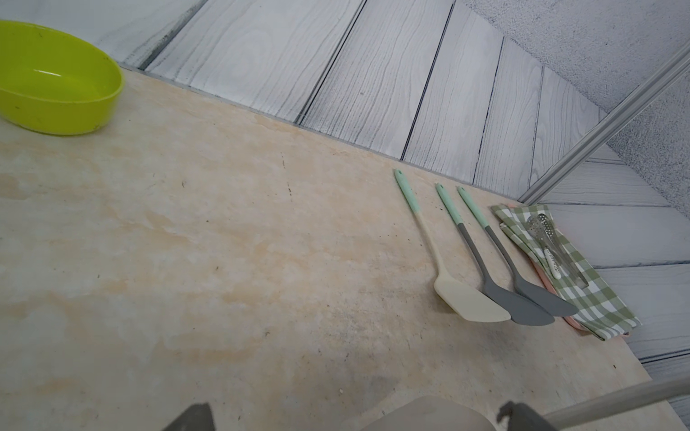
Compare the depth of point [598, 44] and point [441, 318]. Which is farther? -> point [598, 44]
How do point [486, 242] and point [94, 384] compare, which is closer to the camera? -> point [94, 384]
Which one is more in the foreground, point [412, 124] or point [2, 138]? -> point [2, 138]
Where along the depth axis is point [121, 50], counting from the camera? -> 15.5in
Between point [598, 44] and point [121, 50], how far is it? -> 31.1in
